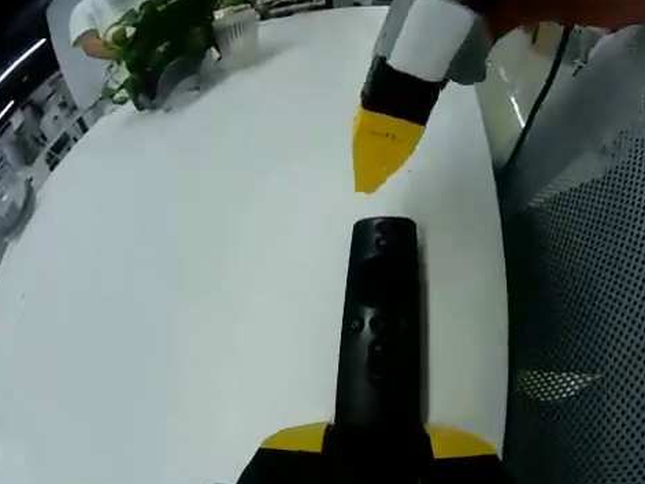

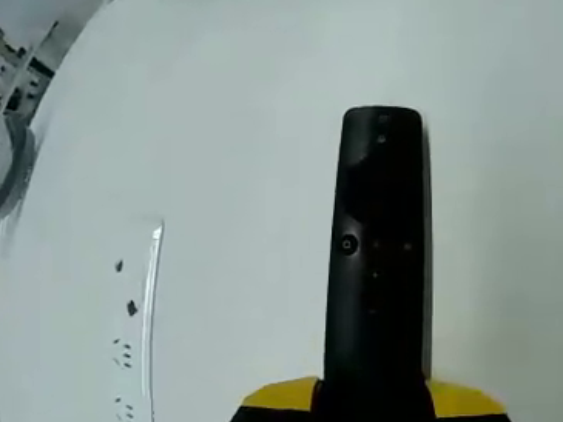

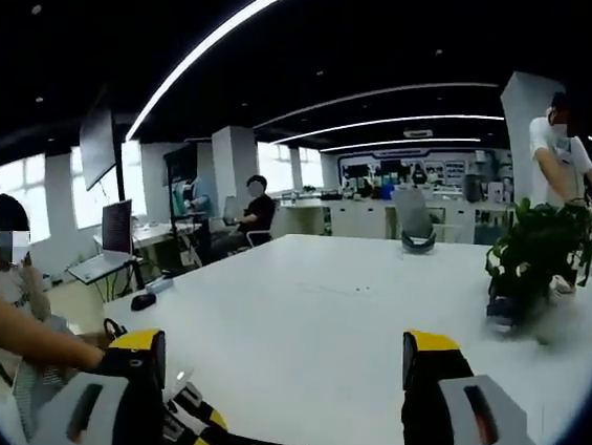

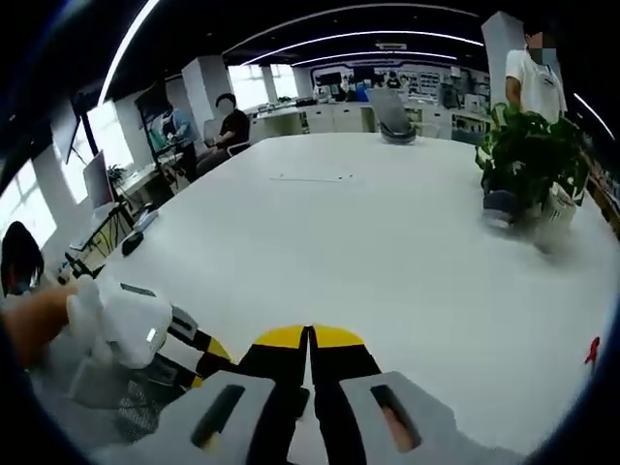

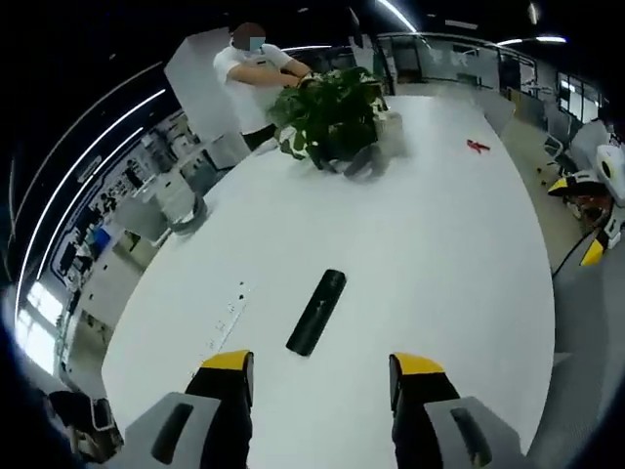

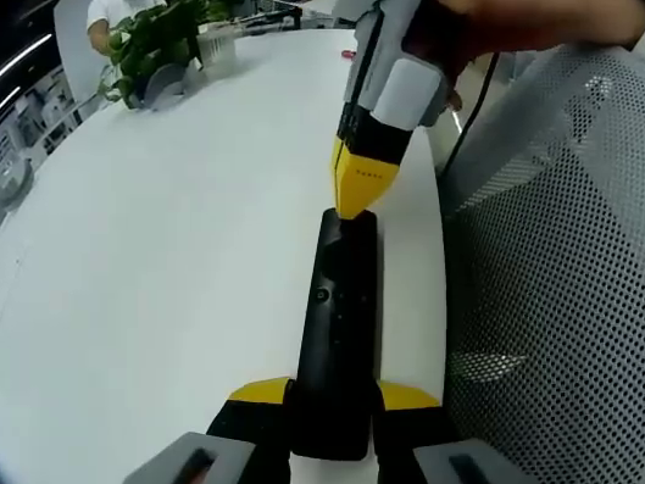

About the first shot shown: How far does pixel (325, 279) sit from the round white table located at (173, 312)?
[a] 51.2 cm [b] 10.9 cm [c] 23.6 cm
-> [b]
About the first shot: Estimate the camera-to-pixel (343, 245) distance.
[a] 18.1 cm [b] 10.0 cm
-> [a]
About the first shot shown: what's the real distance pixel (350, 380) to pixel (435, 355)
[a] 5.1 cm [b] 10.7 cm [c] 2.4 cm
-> [a]
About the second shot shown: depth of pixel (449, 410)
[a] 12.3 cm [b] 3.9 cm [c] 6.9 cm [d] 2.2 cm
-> [c]
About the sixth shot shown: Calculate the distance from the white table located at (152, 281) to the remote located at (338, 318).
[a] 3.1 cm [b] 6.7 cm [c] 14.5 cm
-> [c]
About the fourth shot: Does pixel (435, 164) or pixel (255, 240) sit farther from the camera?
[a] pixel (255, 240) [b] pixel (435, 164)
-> [b]
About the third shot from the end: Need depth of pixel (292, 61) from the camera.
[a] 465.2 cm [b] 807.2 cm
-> [a]
